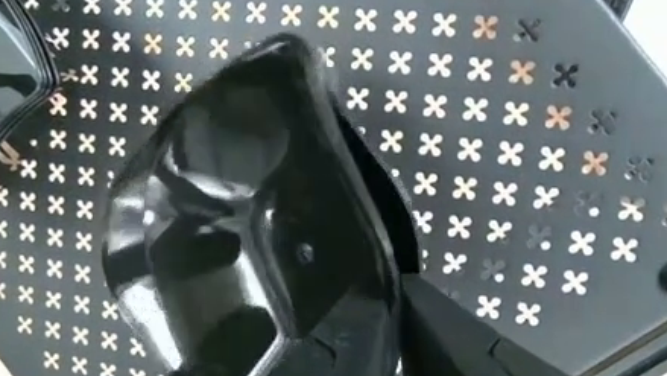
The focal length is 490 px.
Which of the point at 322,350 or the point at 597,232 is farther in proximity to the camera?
the point at 597,232

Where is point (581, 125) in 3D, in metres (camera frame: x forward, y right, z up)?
(0.133, 0.068, 0.017)

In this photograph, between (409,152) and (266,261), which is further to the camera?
(409,152)

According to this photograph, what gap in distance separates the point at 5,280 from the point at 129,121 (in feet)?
0.251

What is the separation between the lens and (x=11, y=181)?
6.90 inches

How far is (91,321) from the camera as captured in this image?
172 mm

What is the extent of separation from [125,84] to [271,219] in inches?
3.18

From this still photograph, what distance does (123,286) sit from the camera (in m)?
0.136

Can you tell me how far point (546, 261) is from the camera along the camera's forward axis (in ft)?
0.453

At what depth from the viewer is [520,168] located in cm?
13.8

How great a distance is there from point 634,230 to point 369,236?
0.256ft

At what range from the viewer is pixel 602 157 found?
13.2 cm

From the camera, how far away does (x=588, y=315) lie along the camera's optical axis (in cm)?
13.6

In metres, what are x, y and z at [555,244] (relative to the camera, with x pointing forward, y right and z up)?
(0.137, 0.063, -0.016)

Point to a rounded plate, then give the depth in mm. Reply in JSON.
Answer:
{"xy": [242, 223], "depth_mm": 121}

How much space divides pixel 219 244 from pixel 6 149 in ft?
0.339

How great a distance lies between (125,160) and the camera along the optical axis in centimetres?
16.5

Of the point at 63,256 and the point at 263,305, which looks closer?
the point at 263,305
